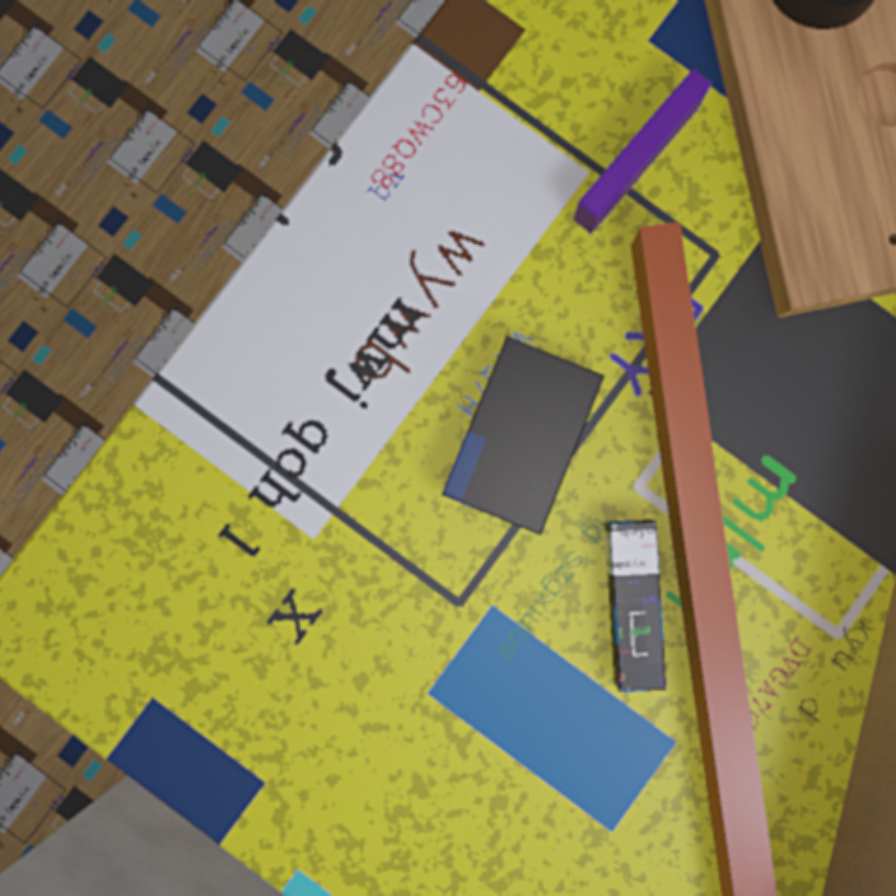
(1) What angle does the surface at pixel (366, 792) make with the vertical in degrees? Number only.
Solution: 90
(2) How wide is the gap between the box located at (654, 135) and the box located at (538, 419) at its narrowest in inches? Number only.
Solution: 2
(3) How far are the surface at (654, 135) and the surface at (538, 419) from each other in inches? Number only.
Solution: 4
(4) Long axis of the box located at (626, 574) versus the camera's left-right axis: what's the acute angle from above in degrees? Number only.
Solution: 87
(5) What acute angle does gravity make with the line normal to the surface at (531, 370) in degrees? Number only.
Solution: 0
